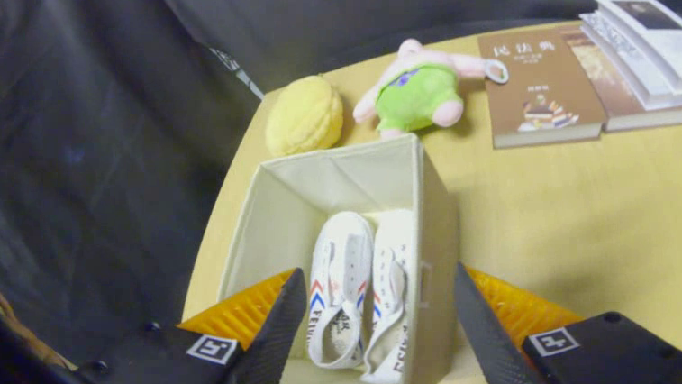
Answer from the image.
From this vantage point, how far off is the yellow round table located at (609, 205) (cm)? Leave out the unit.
25.1
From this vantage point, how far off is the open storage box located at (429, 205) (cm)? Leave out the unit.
24.4
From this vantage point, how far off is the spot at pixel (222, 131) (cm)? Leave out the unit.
82.6
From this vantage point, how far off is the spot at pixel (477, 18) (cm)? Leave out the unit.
55.6
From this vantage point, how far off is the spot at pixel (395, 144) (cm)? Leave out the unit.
26.3
